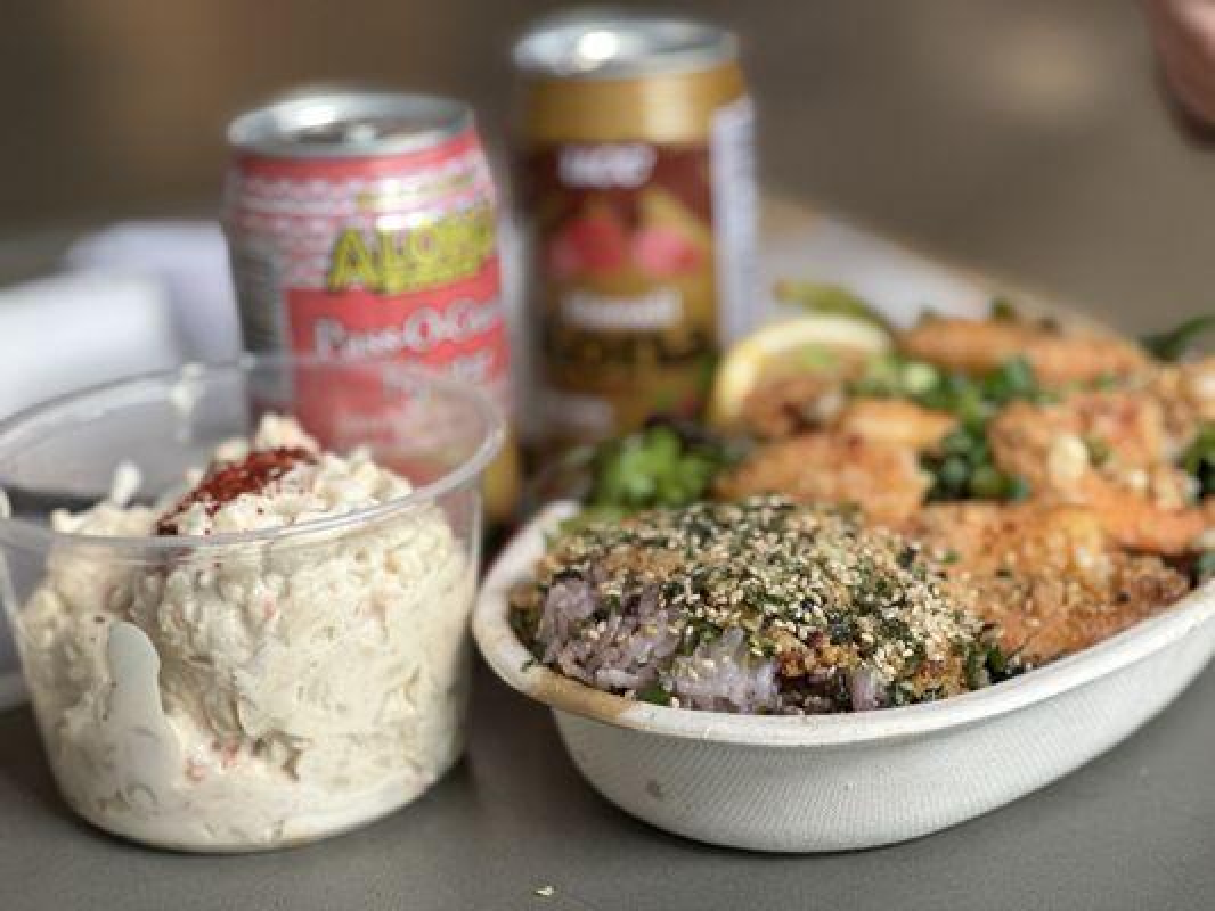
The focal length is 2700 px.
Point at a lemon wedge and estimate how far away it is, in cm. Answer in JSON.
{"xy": [787, 356], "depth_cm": 71.7}
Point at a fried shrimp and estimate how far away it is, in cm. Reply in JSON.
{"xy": [1045, 572], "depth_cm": 61.2}
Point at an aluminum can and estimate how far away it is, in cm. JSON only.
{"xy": [632, 212], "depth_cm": 71.9}
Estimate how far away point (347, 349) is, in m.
0.652
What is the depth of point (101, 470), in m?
0.654
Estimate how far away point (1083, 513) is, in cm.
62.3
